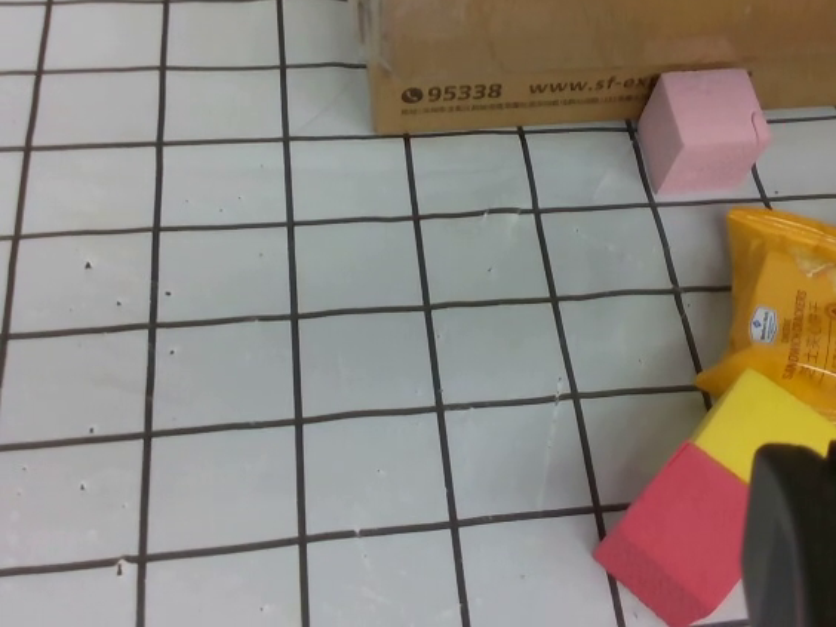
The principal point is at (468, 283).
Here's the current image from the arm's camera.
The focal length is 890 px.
### Give the small orange packet's coordinates in the camera frame, in cm, with axes x right, y up, z backward.
(12.8, -0.1, -33.3)

